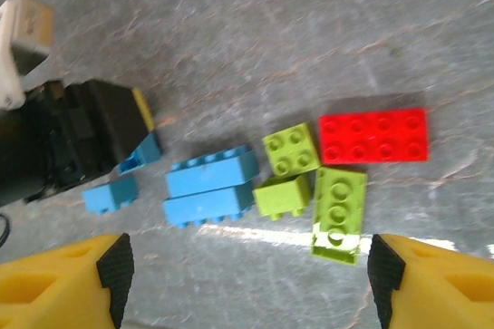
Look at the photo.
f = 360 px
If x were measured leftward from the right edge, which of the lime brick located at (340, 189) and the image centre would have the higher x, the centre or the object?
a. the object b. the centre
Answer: b
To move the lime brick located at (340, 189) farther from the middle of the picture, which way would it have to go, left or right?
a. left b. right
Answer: b
